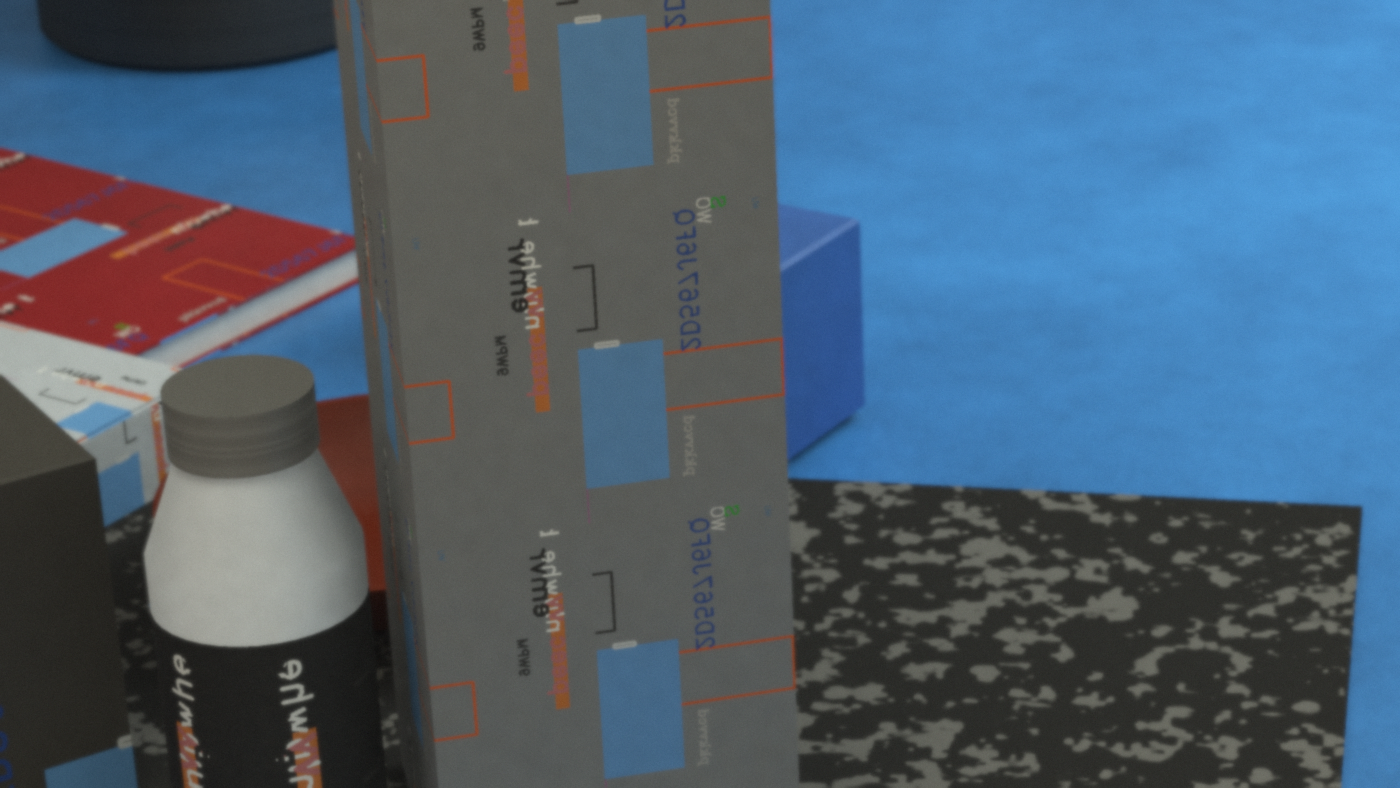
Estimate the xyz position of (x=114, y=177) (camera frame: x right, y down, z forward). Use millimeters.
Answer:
(-182, -67, 1100)

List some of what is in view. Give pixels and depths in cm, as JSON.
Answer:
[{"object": "bottle", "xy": [259, 589], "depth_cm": 68.6}]

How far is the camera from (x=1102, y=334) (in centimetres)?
98.5

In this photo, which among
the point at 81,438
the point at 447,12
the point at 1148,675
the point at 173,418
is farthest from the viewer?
the point at 81,438

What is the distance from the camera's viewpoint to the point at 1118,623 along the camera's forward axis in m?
0.826

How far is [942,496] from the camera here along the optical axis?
891 mm

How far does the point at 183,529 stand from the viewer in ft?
2.260

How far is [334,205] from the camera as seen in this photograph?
1.103 m

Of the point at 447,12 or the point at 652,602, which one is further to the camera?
the point at 652,602

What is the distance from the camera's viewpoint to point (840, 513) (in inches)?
34.84

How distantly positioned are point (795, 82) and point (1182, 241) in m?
0.191

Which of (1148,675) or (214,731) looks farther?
(1148,675)

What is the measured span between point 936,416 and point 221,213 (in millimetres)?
250

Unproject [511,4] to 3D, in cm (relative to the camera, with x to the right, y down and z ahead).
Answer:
(-3.4, -7.1, 64.2)

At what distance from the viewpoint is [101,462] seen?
35.05 inches

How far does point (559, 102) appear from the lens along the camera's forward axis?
652mm

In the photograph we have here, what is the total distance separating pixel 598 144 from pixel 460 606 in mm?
97

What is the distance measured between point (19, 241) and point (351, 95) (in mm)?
382
